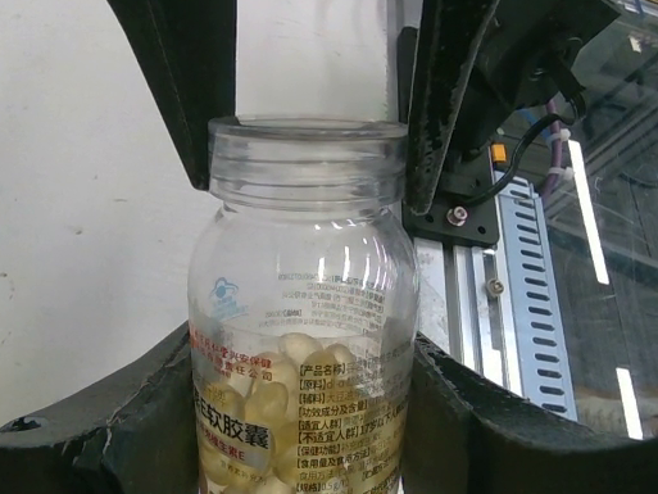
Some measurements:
Q: How far from the camera would you say the surface at (480, 145) is?
A: 14.4 in
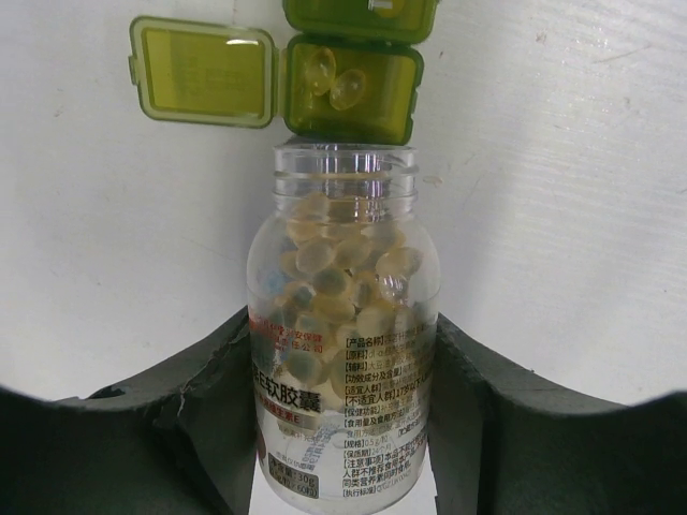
Q: How far from the camera would you say the surface at (26, 203) is?
A: 7.4 in
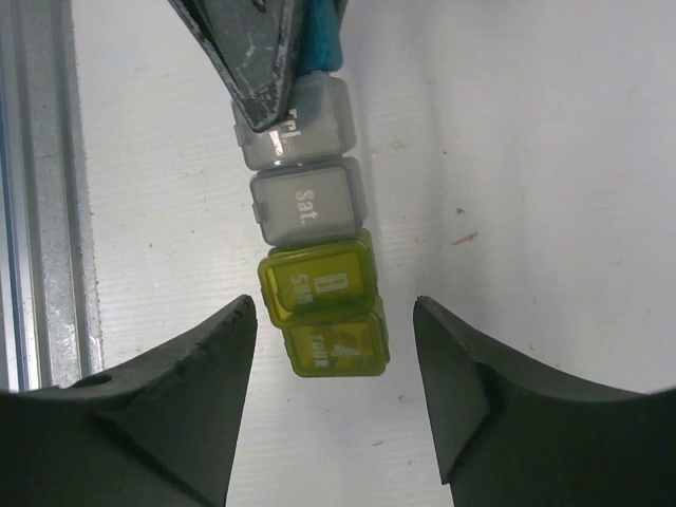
Q: How far from the camera would you say the surface at (405, 70) is?
A: 9.6 in
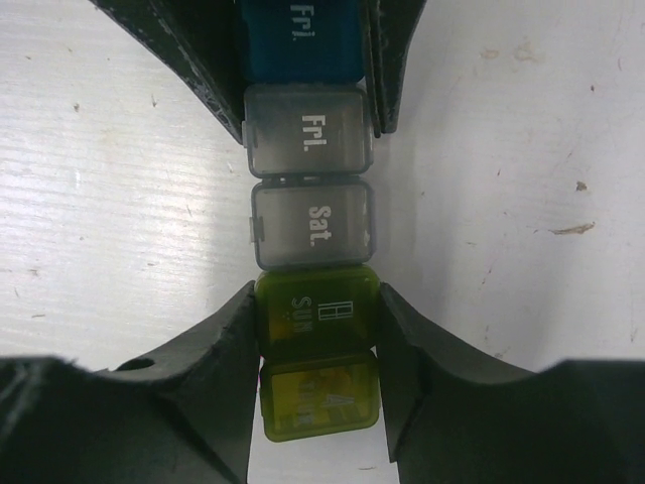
Q: How far from the camera would you say the surface at (408, 361) is?
A: 3.5 in
